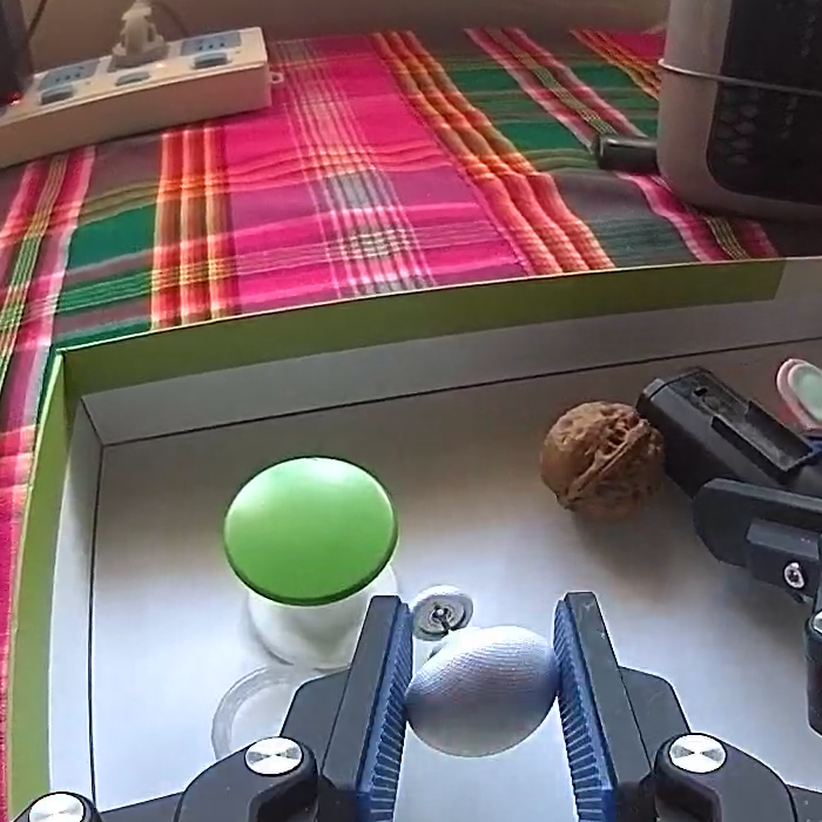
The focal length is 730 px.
To make the pale grey egg at (482, 691) as far from the camera as the walnut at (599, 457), which way would the pale grey egg at (482, 691) need to move, away from the camera or toward the camera? away from the camera
Was the camera aimed too far left to have the walnut centred? yes
If an object at the centre and the walnut were listed from right to left, would the walnut be listed before or after the centre object? before
